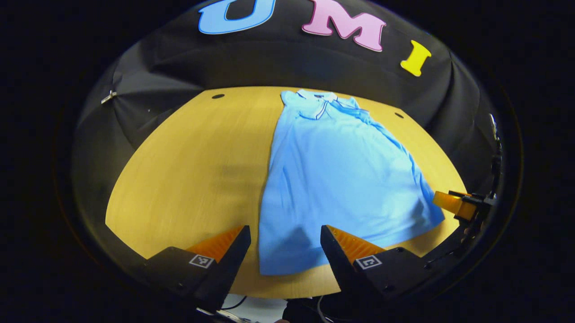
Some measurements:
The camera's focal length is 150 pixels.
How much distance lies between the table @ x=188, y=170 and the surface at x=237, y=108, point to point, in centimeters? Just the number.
26.9

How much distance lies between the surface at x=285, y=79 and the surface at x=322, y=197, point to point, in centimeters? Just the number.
56.5

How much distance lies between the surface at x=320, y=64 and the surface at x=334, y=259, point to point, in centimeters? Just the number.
65.5

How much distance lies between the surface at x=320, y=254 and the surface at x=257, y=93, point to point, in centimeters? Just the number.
57.2

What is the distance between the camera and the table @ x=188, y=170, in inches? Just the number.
8.6

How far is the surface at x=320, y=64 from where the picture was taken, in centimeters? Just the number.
44.3

